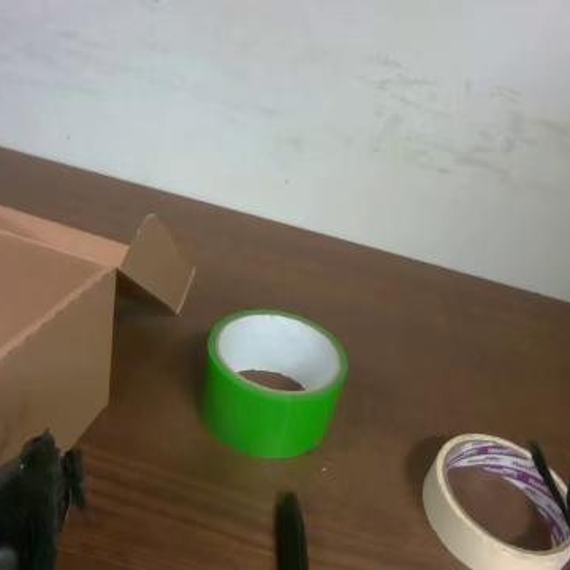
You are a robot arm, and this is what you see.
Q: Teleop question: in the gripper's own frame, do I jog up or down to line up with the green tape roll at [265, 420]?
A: In the tool frame, pointing straight at the green tape roll at [265, 420] requires the gripper to move down.
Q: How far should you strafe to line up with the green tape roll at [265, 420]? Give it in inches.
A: The arm's lateral step to align the jaws with the green tape roll at [265, 420] is 1.2 inches to the left.
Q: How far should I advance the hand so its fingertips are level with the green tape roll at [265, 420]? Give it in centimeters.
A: Moving straight along its axis, the tool tip reaches the level of the green tape roll at [265, 420] after 16.4 centimeters.
